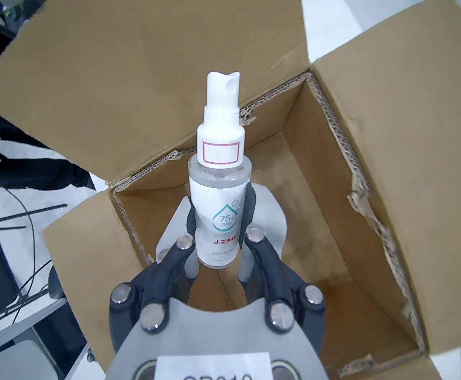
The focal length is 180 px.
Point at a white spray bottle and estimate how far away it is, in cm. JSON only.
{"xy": [220, 170], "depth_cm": 9.6}
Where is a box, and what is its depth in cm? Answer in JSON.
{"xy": [353, 139], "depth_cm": 14.4}
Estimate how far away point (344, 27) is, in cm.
27.6
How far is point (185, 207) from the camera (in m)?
0.11
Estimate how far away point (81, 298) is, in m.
0.20
